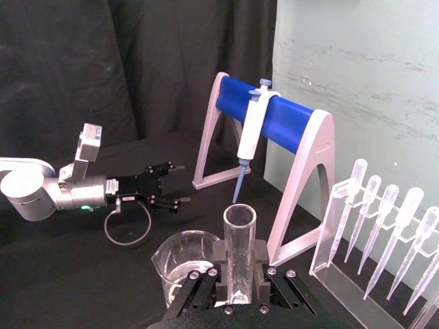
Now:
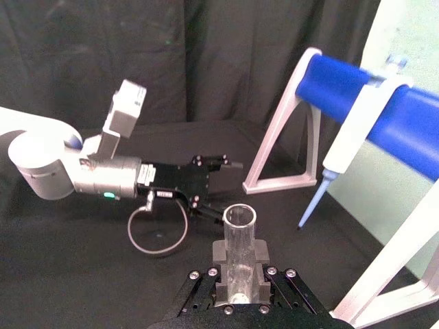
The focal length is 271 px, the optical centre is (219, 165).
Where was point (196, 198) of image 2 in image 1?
[153, 196]
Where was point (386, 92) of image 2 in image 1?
[264, 103]
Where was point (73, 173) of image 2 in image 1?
[54, 196]
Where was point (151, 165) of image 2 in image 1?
[114, 179]
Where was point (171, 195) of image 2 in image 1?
[133, 198]
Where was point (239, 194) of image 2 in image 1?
[191, 190]
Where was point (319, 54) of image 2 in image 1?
[227, 76]
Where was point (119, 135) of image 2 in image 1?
[87, 161]
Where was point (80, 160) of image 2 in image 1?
[59, 184]
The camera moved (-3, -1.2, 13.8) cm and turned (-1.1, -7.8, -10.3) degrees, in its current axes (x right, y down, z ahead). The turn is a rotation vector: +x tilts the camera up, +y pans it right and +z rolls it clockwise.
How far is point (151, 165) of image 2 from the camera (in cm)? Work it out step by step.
Match in image 1: (114, 179)
Lens distortion: small
Without the rotation = (114, 179) rotated by (1.1, 7.8, 10.3) degrees = (154, 158)
Shift in y = 158 − 165 = -7 px, too small to triangulate
Estimated depth ≈ 38.0 cm
